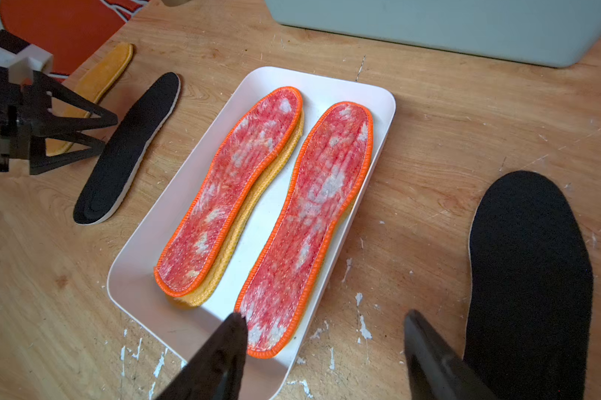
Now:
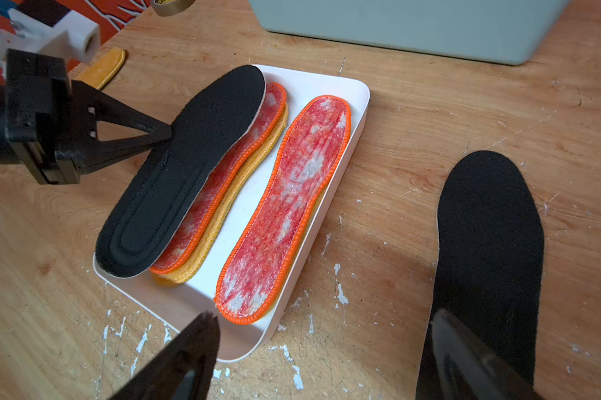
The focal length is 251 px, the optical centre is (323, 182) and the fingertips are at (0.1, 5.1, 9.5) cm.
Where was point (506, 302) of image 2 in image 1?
[549, 349]
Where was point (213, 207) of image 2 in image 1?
[227, 226]
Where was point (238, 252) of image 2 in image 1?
[255, 278]
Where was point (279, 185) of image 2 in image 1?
[297, 205]
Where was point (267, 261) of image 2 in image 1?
[285, 290]
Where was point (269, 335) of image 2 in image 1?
[289, 372]
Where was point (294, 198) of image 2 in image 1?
[313, 220]
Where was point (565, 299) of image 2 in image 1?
out of view
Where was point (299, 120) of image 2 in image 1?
[317, 131]
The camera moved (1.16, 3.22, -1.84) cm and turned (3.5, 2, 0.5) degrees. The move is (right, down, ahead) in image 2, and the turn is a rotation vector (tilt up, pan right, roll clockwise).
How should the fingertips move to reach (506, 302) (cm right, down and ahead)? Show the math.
Same point in image 1: (549, 349)
Lens distortion: small
With the camera's turn undone = (549, 349) rotated by (-3.5, -2, -0.5) degrees = (544, 364)
Shift in y = 364 - 302 = 62 px
Pixels from centre = 364 - 182 = 182 px
Depth = (focal length · move down - pixels from centre · move ahead) / shift = (251 · 3.22 - 182 · (-1.84)) / 62 = (808.22 - (-334.88)) / 62 = 1143.1 / 62 = 18.4 cm
Right of the camera ≈ 13.6 cm
Down from the camera ≈ 8.3 cm
From the fingertips = (right, down, depth) - fingertips = (13.6, 8.3, 18.4) - (0.1, 5.1, 9.5) = (13.5, 3.2, 8.9) cm
Between the fingers? no
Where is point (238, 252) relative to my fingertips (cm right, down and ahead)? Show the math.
Same point in image 1: (255, 278)
Lens distortion: small
With the camera's turn undone = (255, 278) rotated by (-3.5, -2, -0.5) degrees = (245, 298)
Shift in y = 298 - 252 = 46 px
Pixels from centre = 298 - 182 = 116 px
Depth = (focal length · move down - pixels from centre · move ahead) / shift = (251 · 3.22 - 116 · (-1.84)) / 46 = (808.22 - (-213.44)) / 46 = 1021.66 / 46 = 22.2 cm
Right of the camera ≈ -7.5 cm
Down from the camera ≈ 5.9 cm
From the fingertips = (right, down, depth) - fingertips = (-7.5, 5.9, 22.2) - (0.1, 5.1, 9.5) = (-7.6, 0.8, 12.7) cm
Between the fingers? no
